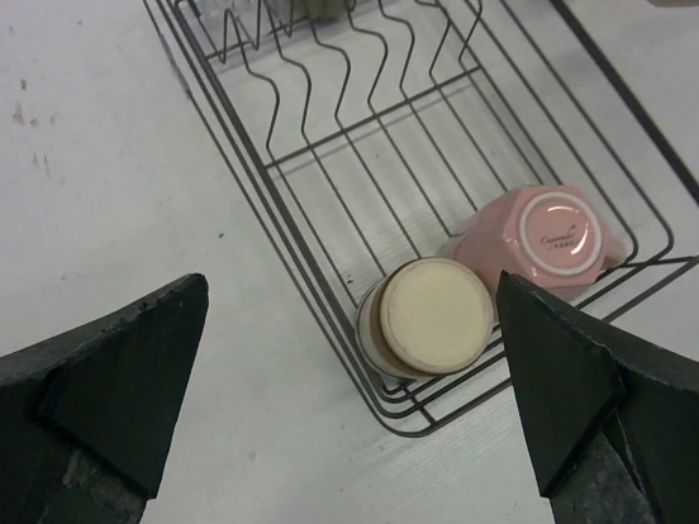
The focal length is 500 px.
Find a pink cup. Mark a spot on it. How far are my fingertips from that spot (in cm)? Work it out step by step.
Where the fingertips would meet: at (347, 305), depth ≈ 14.8 cm
Pink cup: at (540, 233), depth ≈ 27.0 cm
Forward = object depth - fingertip depth = 27.0 - 14.8 = 12.2 cm
Right of the fingertips ≈ 9.8 cm
Down from the fingertips ≈ -1.9 cm
Total distance = √(forward² + right² + down²) = √(12.2² + 9.8² + (-1.9)²) = 15.8 cm
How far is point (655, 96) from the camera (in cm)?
46.5
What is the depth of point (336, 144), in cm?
41.4
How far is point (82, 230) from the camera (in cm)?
37.3
